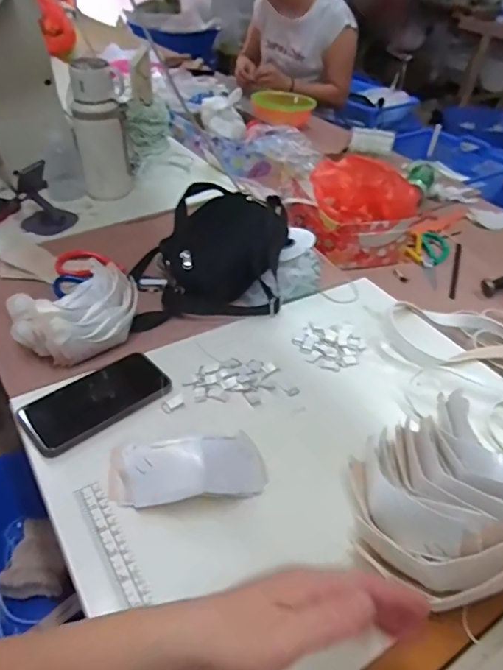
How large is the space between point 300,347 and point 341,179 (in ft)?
1.352

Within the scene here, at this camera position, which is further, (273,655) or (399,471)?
(399,471)

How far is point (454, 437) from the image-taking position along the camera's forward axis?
0.478m

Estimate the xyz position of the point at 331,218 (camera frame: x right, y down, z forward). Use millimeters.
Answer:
(146, -214, 923)

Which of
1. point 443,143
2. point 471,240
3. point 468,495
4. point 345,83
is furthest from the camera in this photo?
point 443,143

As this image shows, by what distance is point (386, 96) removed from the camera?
7.051ft

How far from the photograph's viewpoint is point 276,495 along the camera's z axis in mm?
492

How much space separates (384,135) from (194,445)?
3.792 feet

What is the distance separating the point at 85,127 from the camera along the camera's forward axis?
829 mm

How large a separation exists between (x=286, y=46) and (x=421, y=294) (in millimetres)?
1243

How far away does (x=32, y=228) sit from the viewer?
32.19 inches

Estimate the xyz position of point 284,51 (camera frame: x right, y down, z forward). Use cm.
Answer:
(11.3, -96.9, 170.6)

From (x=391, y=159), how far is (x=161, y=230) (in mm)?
748

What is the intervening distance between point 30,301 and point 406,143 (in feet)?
5.816

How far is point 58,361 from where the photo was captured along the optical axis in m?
0.637

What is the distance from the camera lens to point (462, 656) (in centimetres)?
38.5

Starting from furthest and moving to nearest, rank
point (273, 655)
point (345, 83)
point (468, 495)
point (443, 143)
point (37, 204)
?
point (443, 143) → point (345, 83) → point (37, 204) → point (468, 495) → point (273, 655)

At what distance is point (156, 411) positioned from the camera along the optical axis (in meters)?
0.564

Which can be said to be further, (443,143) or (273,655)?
(443,143)

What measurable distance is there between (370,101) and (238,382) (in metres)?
1.926

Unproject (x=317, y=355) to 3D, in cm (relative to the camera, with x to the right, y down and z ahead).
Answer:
(8.6, 2.6, 65.3)

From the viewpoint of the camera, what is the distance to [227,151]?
118.8 centimetres

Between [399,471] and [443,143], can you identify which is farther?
[443,143]
